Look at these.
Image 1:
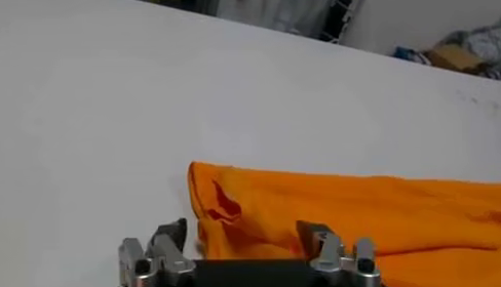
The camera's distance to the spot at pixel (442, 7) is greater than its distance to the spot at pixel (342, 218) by 209.1 cm.
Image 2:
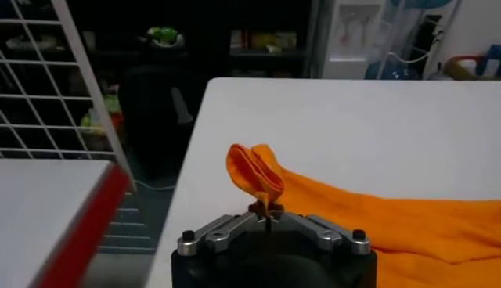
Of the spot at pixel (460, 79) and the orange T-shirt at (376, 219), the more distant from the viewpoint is the spot at pixel (460, 79).
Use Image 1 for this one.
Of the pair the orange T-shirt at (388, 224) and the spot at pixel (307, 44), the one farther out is the spot at pixel (307, 44).
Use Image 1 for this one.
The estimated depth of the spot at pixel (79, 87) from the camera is 29.2 cm.
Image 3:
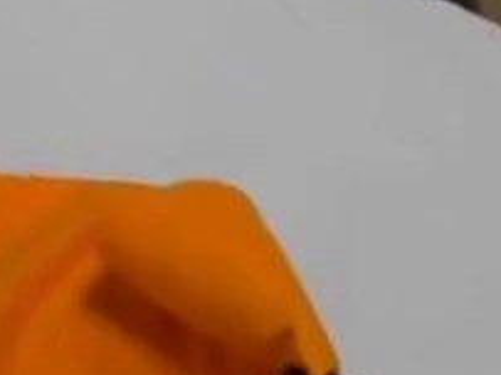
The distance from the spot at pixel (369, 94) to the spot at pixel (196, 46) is 11.3 cm.
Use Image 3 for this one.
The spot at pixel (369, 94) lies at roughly 48.1 cm from the camera.
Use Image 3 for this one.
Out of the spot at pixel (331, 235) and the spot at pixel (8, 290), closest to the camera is the spot at pixel (8, 290).
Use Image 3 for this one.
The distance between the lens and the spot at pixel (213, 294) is 26.7 cm.
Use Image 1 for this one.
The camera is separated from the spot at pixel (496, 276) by 27.3 cm.
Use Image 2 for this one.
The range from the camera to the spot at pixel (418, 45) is 183.8 cm.
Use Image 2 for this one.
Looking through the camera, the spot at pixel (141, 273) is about 57.1 cm away.
